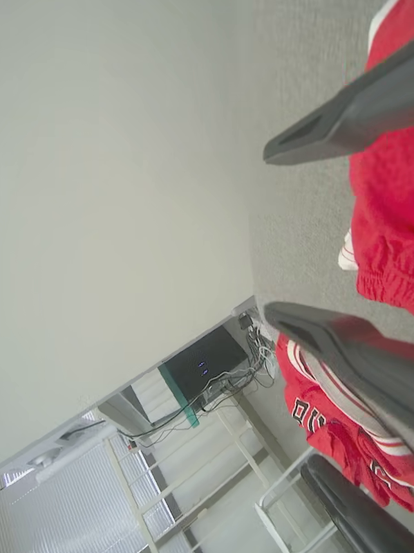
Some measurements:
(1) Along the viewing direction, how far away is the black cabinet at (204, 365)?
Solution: around 220.2 cm
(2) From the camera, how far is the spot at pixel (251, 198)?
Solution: around 39.3 cm
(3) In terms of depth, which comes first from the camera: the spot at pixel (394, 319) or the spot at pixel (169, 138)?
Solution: the spot at pixel (394, 319)
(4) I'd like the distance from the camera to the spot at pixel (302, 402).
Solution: around 47.5 cm
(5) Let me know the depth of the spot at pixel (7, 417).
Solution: around 90.0 cm
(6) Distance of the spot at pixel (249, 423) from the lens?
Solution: around 288.1 cm
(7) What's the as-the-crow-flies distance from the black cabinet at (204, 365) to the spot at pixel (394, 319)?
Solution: around 202.3 cm
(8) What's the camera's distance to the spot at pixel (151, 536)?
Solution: around 260.3 cm
